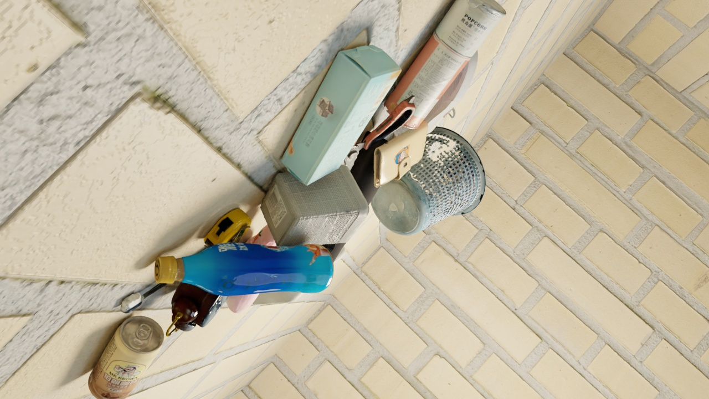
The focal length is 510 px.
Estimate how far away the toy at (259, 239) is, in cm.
75.4
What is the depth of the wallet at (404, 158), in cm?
84.0
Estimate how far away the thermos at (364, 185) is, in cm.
88.3
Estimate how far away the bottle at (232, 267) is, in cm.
62.4
